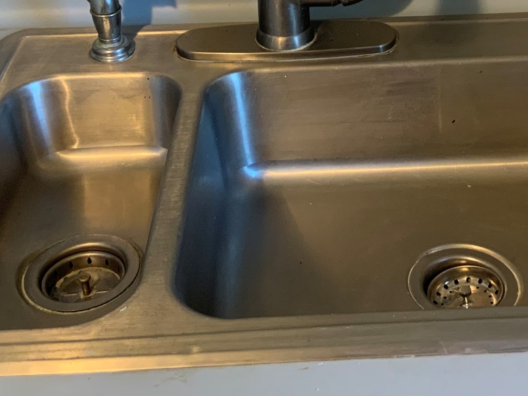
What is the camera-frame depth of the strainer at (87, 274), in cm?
92.2
